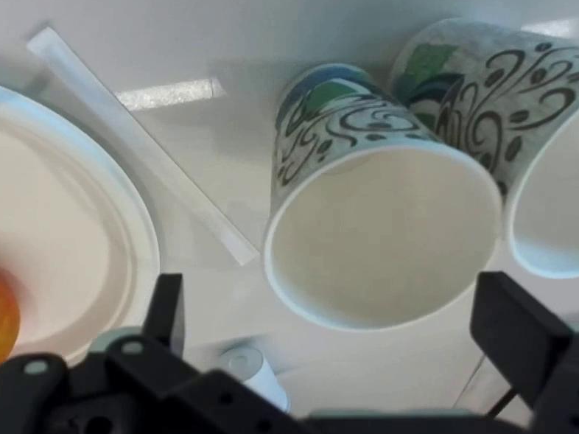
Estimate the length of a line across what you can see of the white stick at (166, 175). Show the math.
True size ≈ 17.4 cm
Endpoints: (36, 35), (246, 262)
Size in pixels = √((246 − 36)² + (262 − 35)²) = 309 px
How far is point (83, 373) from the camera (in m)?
0.115
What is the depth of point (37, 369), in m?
0.106
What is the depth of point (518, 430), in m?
0.092
